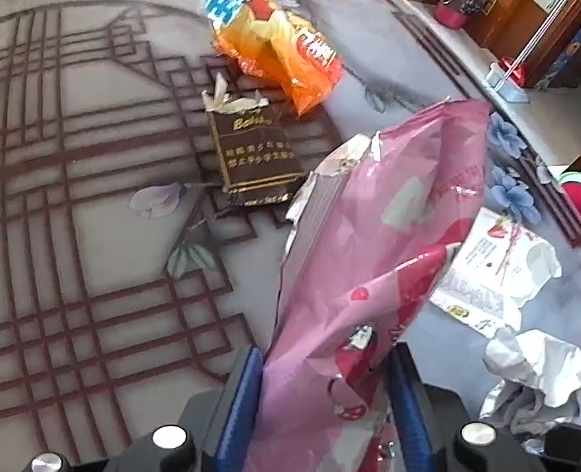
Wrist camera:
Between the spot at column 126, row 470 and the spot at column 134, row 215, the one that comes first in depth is the spot at column 126, row 470.
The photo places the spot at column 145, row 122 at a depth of 27.3 cm.
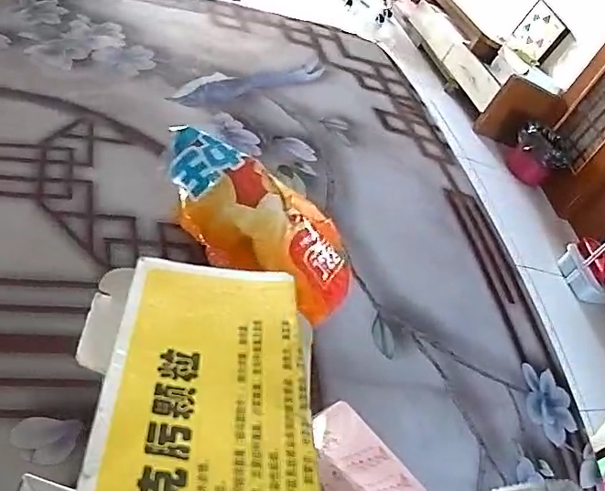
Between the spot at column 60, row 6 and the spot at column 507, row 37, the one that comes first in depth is the spot at column 60, row 6.
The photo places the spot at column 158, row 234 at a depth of 32.1 cm.
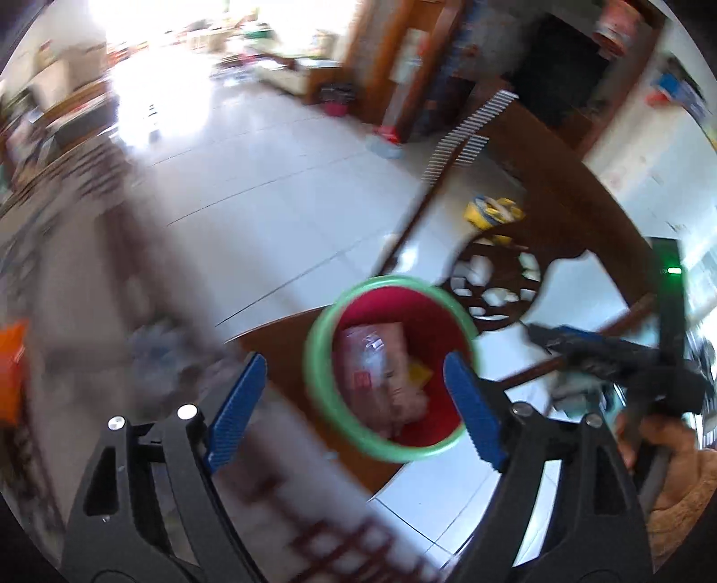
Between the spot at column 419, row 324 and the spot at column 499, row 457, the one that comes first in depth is the spot at column 499, row 457.
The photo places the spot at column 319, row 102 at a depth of 211.0 cm.
